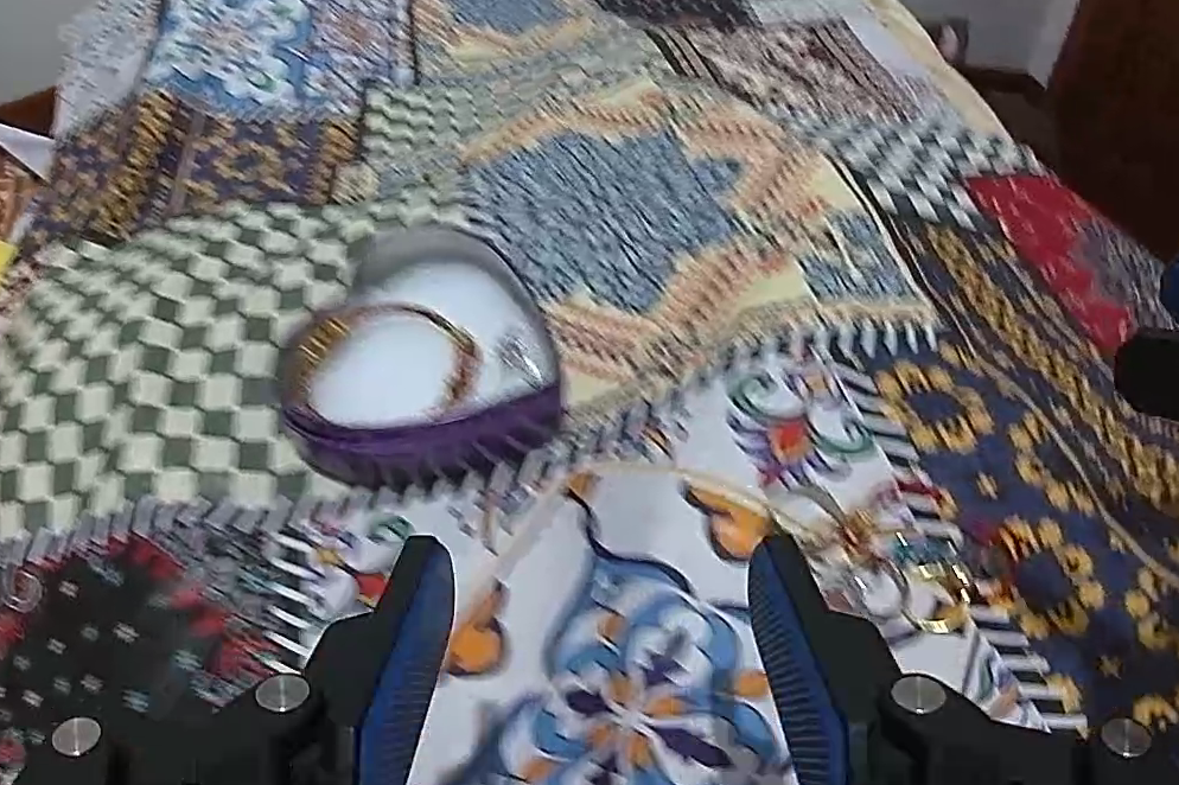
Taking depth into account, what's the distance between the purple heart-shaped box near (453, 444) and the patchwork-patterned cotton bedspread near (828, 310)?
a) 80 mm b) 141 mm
b)
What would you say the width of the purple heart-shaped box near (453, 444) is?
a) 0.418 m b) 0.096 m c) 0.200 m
b)
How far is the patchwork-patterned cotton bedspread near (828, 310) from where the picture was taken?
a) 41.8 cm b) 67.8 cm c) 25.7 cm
c)
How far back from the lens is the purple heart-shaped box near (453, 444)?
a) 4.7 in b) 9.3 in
b)
